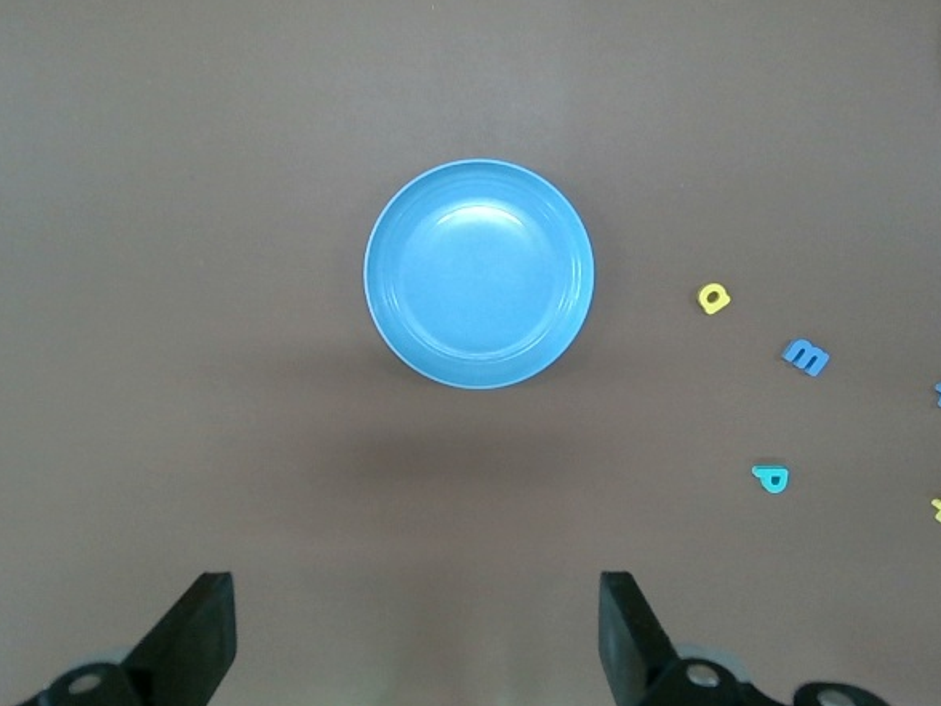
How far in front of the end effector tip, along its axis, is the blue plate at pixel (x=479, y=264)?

Around 0.397 m

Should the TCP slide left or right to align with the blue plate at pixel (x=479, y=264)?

Right

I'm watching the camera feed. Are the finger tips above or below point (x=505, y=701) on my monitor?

Above

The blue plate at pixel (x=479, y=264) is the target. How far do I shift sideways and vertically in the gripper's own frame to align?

Right by 0.029 m / up by 0.104 m

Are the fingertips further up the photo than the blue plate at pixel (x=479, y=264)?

No

